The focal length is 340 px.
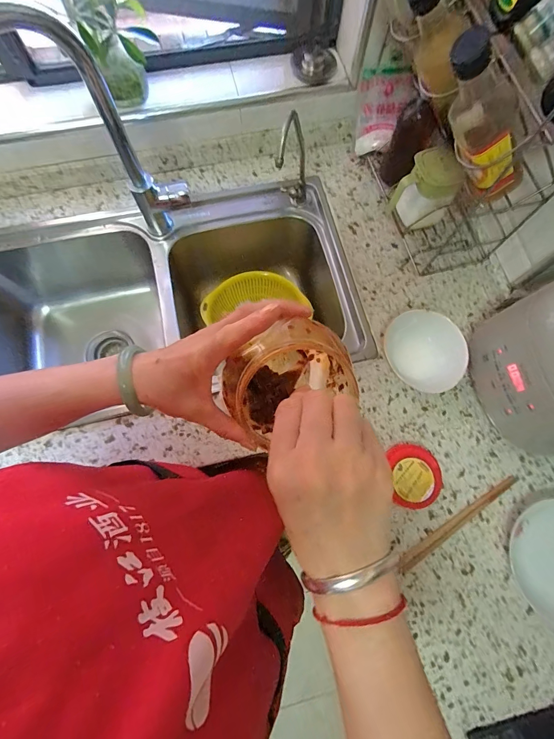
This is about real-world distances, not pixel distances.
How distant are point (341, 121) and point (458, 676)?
3.106ft

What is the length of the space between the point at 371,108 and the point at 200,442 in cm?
65.4

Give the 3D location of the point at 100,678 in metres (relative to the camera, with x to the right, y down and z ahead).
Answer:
(-0.092, 0.161, 0.178)

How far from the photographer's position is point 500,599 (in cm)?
49.7

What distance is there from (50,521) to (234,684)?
0.612 ft

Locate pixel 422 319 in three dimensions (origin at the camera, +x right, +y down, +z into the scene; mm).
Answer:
(233, -79, 543)

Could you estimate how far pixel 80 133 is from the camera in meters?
0.594

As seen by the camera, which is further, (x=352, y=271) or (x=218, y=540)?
(x=352, y=271)

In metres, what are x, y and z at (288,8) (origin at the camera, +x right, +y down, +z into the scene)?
(0.023, -0.688, 0.648)

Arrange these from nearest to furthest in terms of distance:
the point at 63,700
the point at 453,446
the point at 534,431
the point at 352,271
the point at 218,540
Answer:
1. the point at 63,700
2. the point at 218,540
3. the point at 534,431
4. the point at 453,446
5. the point at 352,271

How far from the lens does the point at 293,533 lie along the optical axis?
200 mm

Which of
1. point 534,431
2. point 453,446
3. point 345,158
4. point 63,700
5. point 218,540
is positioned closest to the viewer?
point 63,700

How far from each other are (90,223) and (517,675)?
1005 millimetres

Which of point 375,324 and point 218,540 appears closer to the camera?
point 218,540

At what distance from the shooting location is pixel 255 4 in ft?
2.113

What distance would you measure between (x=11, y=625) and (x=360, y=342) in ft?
1.777

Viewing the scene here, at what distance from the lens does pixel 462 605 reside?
0.495 metres

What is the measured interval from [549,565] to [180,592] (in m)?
0.621

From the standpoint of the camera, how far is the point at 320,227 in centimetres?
65.5

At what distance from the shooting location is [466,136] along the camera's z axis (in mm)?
414

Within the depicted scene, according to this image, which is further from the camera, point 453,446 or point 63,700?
point 453,446

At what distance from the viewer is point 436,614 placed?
0.488 metres

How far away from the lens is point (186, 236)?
662 mm
